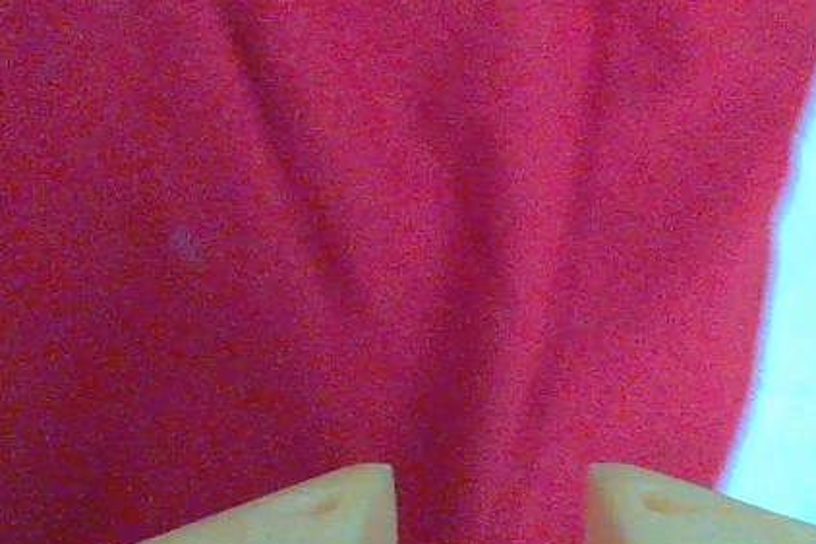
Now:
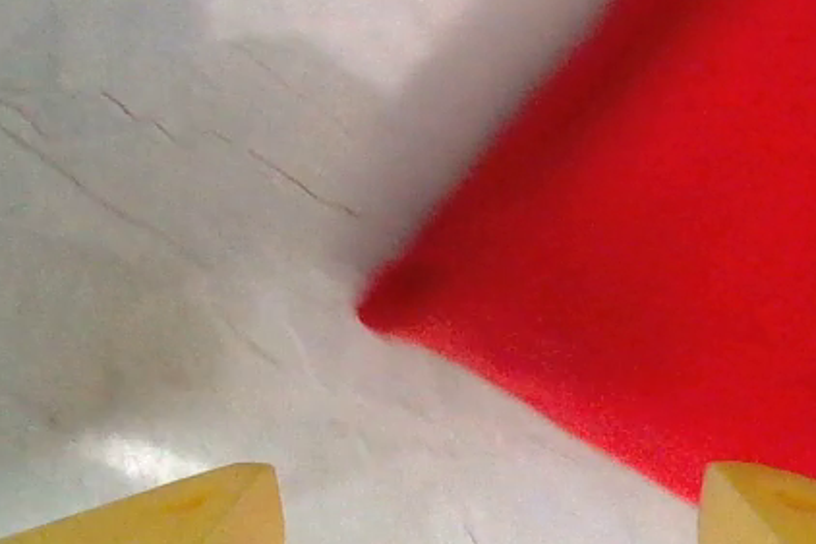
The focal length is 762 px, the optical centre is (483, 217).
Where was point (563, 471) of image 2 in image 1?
out of view
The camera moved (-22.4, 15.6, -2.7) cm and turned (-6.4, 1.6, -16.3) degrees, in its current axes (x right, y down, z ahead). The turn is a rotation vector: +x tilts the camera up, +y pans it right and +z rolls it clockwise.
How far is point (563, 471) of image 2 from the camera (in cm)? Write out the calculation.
Match in image 1: out of view, so can't triangulate
Depth by eye ≈ 15.0 cm
